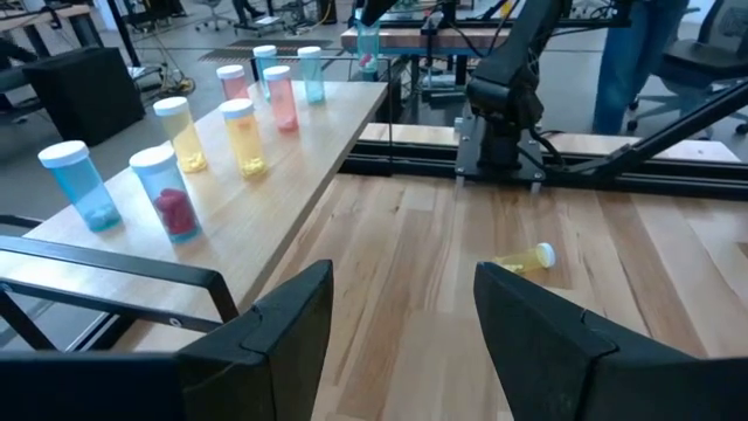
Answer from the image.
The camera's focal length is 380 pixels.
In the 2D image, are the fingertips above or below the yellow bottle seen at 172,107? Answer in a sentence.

The fingertips appear below the yellow bottle seen at 172,107 in the 2D image.

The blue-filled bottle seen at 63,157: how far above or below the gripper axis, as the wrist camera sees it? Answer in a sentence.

Seen from the wrist camera, the blue-filled bottle seen at 63,157 sits off the gripper axis vertically, at 0.3 inches up.

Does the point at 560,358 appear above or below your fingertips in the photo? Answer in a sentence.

In the photo, the point at 560,358 is below the fingertips.

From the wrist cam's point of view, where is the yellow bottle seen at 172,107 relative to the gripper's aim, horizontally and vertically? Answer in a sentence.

The horizontal and vertical correction to target the yellow bottle seen at 172,107 is 7.0 inches to the left and 1.3 inches up.

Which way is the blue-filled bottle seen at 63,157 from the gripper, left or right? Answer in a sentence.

Relative to my fingers, the blue-filled bottle seen at 63,157 is on my left.

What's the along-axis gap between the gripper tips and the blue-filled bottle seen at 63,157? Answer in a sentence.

For the fingertips to be even with the blue-filled bottle seen at 63,157, the arm must advance 5.6 inches.

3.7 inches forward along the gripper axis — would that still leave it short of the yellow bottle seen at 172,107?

yes

